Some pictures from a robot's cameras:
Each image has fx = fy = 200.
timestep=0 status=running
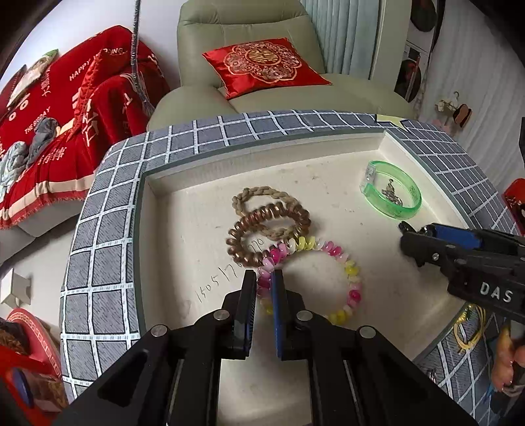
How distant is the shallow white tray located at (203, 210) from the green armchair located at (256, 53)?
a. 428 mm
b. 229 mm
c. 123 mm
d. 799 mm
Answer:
d. 799 mm
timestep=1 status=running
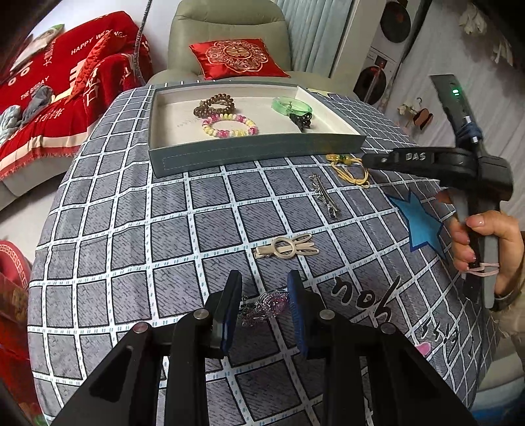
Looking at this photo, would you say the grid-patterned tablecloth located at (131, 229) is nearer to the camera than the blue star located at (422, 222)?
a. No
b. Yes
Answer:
b. Yes
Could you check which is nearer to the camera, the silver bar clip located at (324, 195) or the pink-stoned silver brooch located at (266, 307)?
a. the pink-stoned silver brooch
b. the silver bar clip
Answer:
a. the pink-stoned silver brooch
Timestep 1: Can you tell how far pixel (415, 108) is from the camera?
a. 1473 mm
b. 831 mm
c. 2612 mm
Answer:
a. 1473 mm
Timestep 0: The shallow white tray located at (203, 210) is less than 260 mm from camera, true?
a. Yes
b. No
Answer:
a. Yes
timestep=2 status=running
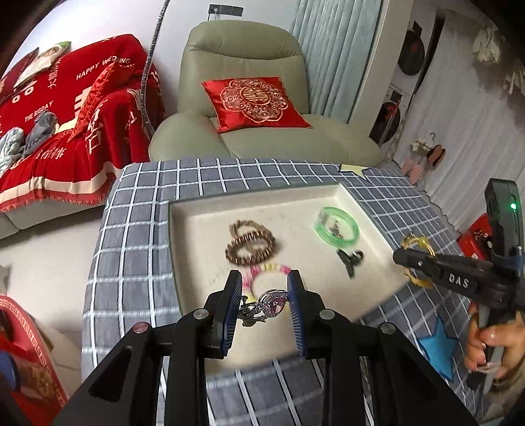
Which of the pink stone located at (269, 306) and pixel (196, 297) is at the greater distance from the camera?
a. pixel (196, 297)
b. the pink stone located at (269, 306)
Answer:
a. pixel (196, 297)
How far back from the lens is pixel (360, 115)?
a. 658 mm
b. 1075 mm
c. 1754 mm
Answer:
b. 1075 mm
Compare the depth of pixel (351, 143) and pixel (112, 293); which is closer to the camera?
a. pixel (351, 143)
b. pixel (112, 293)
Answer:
b. pixel (112, 293)
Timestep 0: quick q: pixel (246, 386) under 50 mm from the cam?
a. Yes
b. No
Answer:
b. No
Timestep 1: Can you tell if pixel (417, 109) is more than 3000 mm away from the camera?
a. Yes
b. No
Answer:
b. No
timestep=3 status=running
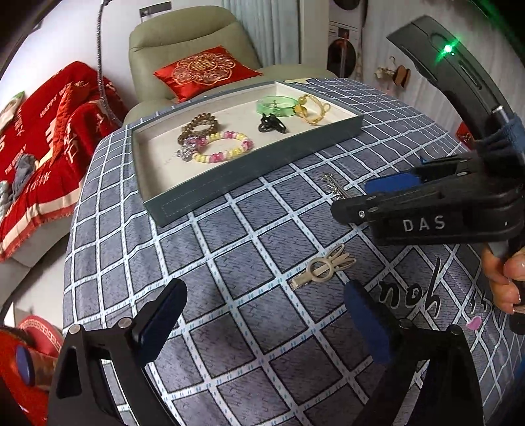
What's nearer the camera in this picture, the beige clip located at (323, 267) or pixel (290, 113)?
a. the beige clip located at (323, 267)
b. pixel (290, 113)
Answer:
a. the beige clip located at (323, 267)
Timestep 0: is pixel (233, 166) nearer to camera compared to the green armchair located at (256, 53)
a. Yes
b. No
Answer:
a. Yes
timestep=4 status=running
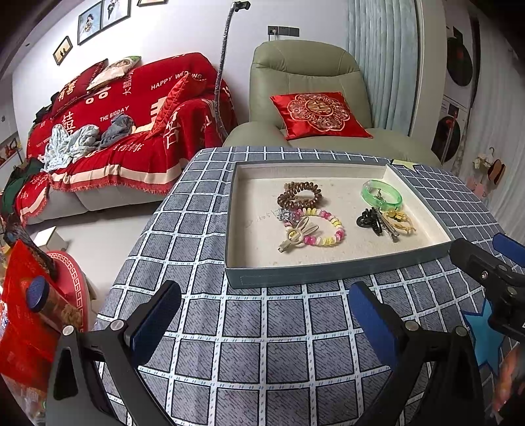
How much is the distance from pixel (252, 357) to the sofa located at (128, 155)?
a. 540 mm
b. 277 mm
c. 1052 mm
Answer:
c. 1052 mm
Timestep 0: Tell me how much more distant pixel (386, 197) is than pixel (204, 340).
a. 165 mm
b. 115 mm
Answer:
b. 115 mm
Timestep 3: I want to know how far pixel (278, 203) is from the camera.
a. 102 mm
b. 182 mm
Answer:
b. 182 mm
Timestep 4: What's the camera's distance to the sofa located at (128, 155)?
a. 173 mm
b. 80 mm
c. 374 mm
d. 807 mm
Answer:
d. 807 mm
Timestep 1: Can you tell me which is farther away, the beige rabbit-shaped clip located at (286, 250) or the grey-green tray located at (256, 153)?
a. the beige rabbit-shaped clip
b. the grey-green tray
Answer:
b. the grey-green tray
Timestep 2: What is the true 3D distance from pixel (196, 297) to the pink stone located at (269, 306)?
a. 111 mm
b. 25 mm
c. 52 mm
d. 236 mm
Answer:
a. 111 mm
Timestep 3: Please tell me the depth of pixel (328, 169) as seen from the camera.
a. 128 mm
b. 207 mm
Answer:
b. 207 mm
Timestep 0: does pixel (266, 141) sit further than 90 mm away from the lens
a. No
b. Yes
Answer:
b. Yes
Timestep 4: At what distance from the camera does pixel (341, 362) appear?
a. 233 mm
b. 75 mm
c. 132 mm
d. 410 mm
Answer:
c. 132 mm
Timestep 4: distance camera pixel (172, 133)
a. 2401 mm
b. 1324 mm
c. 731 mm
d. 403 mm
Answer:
c. 731 mm
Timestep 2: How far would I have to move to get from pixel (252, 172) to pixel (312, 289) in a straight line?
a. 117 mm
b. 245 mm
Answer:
b. 245 mm
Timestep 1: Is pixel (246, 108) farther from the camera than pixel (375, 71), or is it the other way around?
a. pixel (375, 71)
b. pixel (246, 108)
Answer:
a. pixel (375, 71)
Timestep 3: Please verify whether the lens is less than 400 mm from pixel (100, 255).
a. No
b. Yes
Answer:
b. Yes
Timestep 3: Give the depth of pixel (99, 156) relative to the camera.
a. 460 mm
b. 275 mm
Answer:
b. 275 mm
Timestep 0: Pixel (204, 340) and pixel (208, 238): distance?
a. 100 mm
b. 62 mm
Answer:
a. 100 mm
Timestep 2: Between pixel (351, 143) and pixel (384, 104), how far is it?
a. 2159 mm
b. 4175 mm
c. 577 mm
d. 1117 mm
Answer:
d. 1117 mm
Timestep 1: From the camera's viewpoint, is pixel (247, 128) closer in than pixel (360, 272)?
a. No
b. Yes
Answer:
a. No
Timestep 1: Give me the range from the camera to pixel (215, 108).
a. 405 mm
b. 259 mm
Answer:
b. 259 mm
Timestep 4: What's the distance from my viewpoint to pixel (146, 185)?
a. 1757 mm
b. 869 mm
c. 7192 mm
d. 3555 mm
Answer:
b. 869 mm
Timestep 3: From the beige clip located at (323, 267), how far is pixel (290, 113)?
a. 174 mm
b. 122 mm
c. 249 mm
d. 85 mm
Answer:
c. 249 mm
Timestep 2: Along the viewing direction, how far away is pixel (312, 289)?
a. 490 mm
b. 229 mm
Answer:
b. 229 mm
